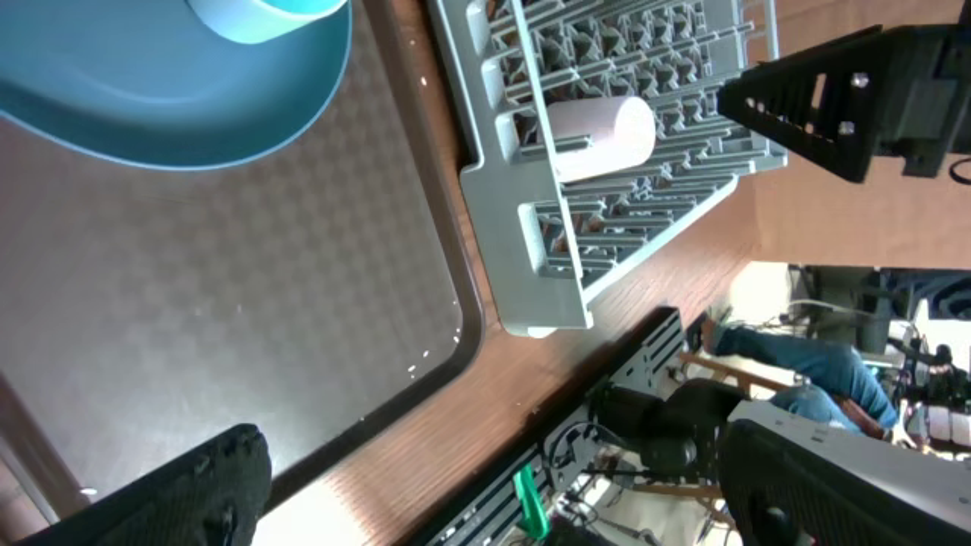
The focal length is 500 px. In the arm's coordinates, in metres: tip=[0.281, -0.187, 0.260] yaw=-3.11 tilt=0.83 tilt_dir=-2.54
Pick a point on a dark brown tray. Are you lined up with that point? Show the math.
Dark brown tray: at (245, 294)
Spot straight below the gripper: (182, 313)
Gap right in the picture: about 0.034 m
Gap up in the picture: about 0.010 m
Picture right, in the arm's axes = (cos(yaw), sin(yaw)) = (cos(-3.11), sin(-3.11)) = (-1.000, -0.032)
Picture up, in the arm's axes = (-sin(yaw), cos(yaw)) = (0.032, -1.000)
Move = gap right * picture right + gap up * picture up = 0.034 * (-1.000, -0.032) + 0.010 * (0.032, -1.000) = (-0.034, -0.011) m
Target = tip + move = (0.281, -0.187) + (-0.034, -0.011) = (0.247, -0.198) m
Length of the move = sqrt((-0.034)^2 + (-0.011)^2) = 0.036 m
Lined up (within 0.02 m)? 0.036 >= 0.02, so no
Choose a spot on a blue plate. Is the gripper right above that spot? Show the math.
Blue plate: at (160, 97)
Spot straight below the gripper: (182, 313)
Gap right in the picture: about -0.010 m
Gap up in the picture: about 0.123 m
Picture right, in the arm's axes = (cos(yaw), sin(yaw)) = (cos(-3.11), sin(-3.11)) = (-1.000, -0.032)
Picture up, in the arm's axes = (-sin(yaw), cos(yaw)) = (0.032, -1.000)
Move = gap right * picture right + gap up * picture up = -0.010 * (-1.000, -0.032) + 0.123 * (0.032, -1.000) = (0.014, -0.123) m
Target = tip + move = (0.281, -0.187) + (0.014, -0.123) = (0.295, -0.310) m
Length of the move = sqrt(0.014^2 + (-0.123)^2) = 0.124 m
Lined up (within 0.02 m)? 0.124 >= 0.02, so no
